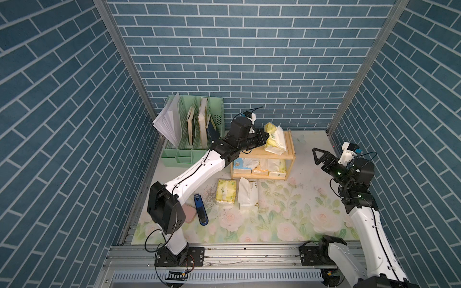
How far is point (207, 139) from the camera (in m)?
1.059
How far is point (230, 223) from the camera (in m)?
0.847
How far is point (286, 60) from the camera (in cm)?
90.0
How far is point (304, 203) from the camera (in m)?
0.915
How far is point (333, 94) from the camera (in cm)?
105.6
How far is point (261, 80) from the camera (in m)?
0.979
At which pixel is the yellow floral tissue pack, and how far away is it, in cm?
(226, 191), 90.9 cm
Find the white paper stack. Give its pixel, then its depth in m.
(168, 123), 0.927 m
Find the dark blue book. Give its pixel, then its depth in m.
(210, 129), 1.027 m
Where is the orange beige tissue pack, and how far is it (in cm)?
(257, 170), 95.8 cm
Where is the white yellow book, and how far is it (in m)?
(202, 117), 0.928 m
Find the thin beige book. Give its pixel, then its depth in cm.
(190, 117), 100.9 cm
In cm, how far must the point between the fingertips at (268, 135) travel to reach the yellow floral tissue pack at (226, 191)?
37.1
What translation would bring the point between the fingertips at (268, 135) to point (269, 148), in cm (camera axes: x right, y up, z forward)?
-0.2, -5.6, -2.1
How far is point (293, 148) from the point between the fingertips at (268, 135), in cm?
17.3
